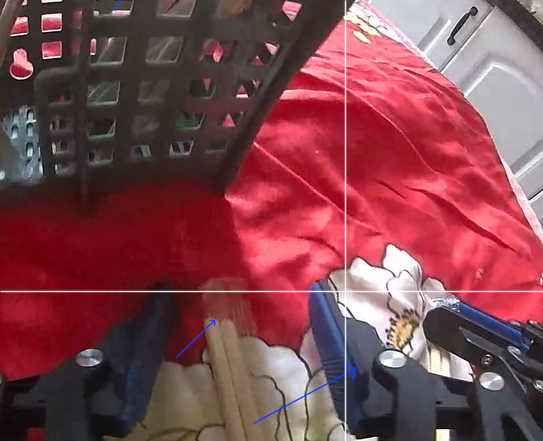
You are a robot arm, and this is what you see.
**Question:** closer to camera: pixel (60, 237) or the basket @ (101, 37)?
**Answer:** The basket @ (101, 37).

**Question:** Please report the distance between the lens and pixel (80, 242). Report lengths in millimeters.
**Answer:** Approx. 106 mm.

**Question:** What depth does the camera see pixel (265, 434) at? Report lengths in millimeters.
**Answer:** Approx. 102 mm.

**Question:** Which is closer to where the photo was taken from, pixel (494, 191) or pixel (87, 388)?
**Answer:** Pixel (87, 388).

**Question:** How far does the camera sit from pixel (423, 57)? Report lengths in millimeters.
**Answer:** Approx. 361 mm.

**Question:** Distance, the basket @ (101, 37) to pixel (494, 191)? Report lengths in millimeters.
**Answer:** Approx. 304 mm.

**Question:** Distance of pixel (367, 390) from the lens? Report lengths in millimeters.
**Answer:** Approx. 74 mm.

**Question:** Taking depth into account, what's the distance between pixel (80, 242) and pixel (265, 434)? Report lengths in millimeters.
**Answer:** Approx. 92 mm.

